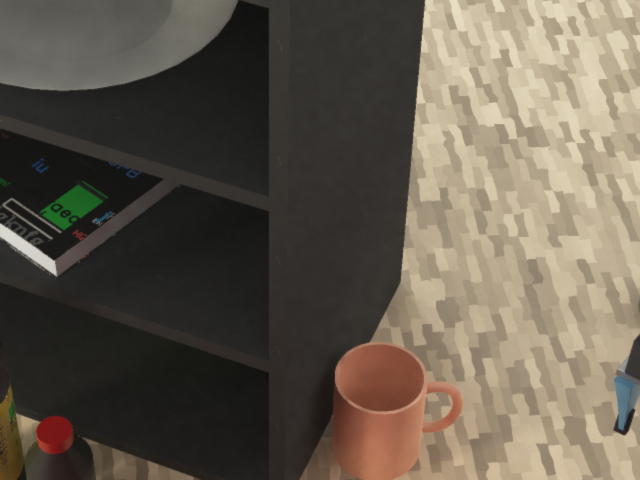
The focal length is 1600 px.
Between pixel x=229, y=57 and the mug at pixel x=383, y=389, what's closest to the camera?
[a] pixel x=229, y=57 [b] the mug at pixel x=383, y=389
=> a
Given pixel x=380, y=405 and pixel x=241, y=64, return the one closer to the camera.
[a] pixel x=380, y=405 [b] pixel x=241, y=64
=> b
what is distance of pixel x=301, y=441 to the camera
[a] 66cm [b] 31cm [c] 145cm [d] 315cm
=> c
I want the one farther from the camera, pixel x=295, y=22 or pixel x=91, y=406.
[a] pixel x=295, y=22 [b] pixel x=91, y=406
=> b
Pixel x=61, y=376 — depth?
[a] 154cm [b] 86cm [c] 47cm [d] 26cm
=> a
